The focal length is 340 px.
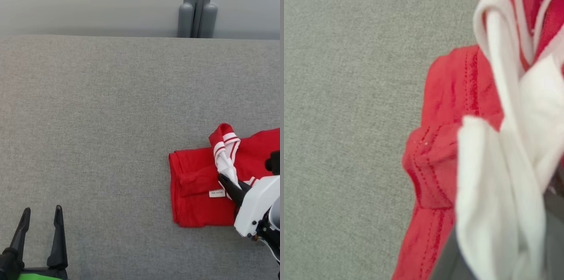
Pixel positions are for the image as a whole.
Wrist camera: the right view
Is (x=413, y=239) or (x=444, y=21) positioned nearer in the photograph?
(x=413, y=239)

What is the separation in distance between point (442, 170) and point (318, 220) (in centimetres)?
12.7

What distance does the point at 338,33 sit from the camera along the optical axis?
0.296 m

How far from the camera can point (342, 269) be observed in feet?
0.721

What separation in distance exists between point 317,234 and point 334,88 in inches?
4.10

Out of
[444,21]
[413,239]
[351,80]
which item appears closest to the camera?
[413,239]

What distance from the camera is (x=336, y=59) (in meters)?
0.283

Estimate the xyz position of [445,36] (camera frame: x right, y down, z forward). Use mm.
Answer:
(14, -66, 214)

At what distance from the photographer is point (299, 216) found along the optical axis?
10.17 inches

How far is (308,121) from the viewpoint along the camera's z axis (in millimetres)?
281

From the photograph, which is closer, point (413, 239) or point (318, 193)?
point (413, 239)

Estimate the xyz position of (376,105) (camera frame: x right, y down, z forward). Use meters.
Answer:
(-0.030, -0.023, 0.235)

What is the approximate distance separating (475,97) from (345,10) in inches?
7.81

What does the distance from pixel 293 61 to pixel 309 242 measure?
162 mm

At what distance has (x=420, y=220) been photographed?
171 millimetres

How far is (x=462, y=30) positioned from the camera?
0.206 meters

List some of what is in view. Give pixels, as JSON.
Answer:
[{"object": "white cloth", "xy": [508, 208]}]

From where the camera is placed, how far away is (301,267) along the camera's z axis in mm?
247
